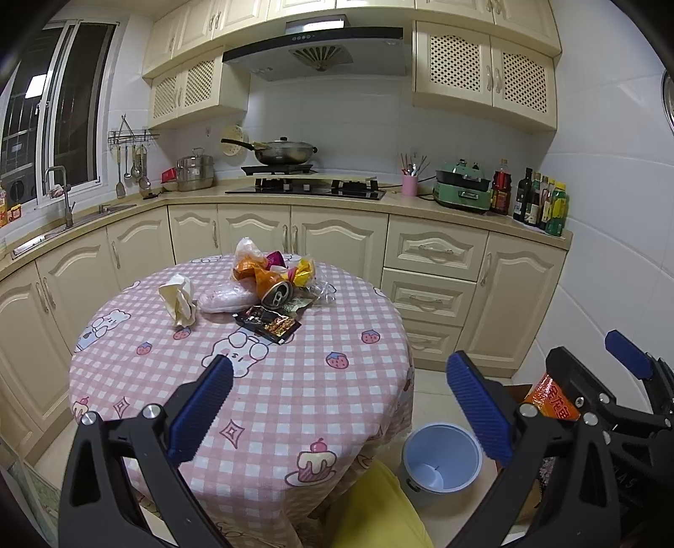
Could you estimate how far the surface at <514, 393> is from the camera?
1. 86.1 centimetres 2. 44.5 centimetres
1

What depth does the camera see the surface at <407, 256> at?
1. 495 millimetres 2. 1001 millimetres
2

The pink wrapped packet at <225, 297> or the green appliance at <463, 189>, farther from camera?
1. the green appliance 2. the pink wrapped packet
1

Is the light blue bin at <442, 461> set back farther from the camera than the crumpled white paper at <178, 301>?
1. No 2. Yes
2

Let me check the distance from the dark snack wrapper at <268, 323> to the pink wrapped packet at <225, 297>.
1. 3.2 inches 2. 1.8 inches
1

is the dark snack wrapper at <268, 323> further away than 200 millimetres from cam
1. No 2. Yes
2

